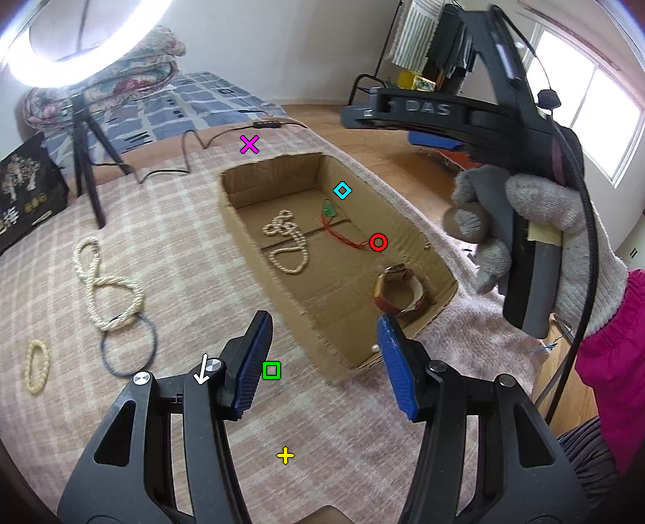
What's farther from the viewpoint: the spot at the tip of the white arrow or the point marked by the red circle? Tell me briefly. I'd go with the point marked by the red circle.
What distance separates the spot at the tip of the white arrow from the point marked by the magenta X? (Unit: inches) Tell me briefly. Looks like 18.7 inches.
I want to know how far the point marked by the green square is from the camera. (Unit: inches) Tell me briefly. Its depth is about 7.9 inches.
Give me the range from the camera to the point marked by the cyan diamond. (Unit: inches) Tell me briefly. Around 13.6 inches.
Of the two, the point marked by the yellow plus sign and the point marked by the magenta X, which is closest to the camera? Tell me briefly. The point marked by the yellow plus sign is the nearer one.
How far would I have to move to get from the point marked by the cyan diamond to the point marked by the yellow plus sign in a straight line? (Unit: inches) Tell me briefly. Around 12.8 inches.
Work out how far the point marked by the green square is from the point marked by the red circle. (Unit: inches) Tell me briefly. Best guess: 8.2 inches.
